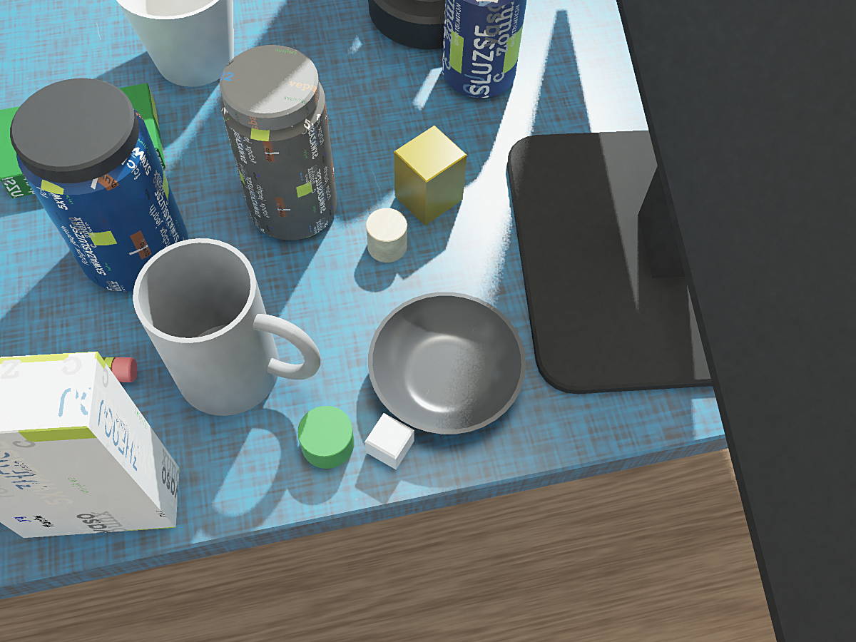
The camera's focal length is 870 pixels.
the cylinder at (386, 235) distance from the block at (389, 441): 15 centimeters
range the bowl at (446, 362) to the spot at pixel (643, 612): 67 centimeters
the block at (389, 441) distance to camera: 54 centimeters
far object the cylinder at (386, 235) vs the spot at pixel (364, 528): the spot at pixel (364, 528)
